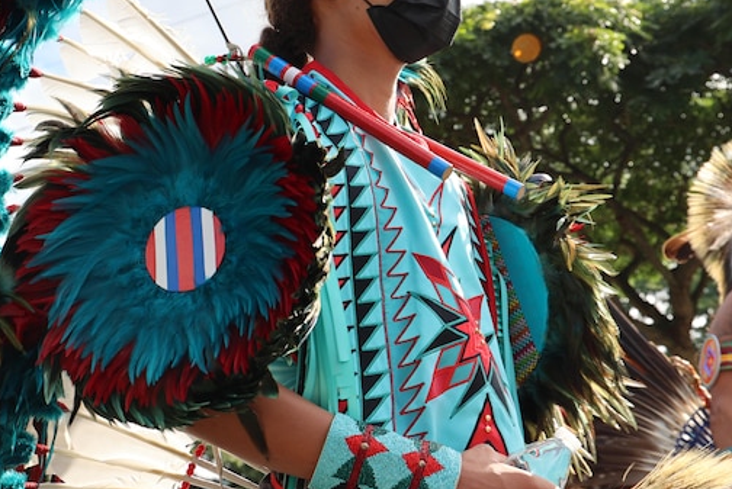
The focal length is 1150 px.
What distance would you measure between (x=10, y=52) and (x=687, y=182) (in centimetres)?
1148

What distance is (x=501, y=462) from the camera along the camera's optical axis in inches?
65.7

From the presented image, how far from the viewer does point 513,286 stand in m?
2.22

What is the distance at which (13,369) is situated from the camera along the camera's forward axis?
1.76 metres

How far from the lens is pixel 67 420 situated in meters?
2.28

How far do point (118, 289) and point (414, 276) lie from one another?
19.4 inches

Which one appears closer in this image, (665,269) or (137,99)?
(137,99)

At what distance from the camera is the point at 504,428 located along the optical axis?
183 centimetres

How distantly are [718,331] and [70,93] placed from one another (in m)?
2.58

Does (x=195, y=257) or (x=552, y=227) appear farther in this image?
(x=552, y=227)

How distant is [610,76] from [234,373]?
1035 centimetres

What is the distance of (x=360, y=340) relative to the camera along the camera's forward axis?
1.77 meters

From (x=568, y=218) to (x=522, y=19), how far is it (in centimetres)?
973

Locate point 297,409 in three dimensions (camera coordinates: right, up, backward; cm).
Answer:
(-10, -23, -162)

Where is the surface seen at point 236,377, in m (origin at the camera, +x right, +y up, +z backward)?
(-0.17, -0.18, -1.52)

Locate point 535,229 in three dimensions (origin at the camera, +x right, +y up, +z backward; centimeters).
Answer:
(33, 3, -227)

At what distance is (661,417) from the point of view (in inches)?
177

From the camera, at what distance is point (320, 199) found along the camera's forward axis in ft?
5.16

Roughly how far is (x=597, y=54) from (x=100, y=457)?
9.64m

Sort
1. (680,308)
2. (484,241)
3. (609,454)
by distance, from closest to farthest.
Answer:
(484,241) → (609,454) → (680,308)

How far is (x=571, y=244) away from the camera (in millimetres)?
2264

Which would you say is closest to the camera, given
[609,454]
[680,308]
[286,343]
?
[286,343]

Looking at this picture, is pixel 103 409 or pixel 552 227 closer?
pixel 103 409
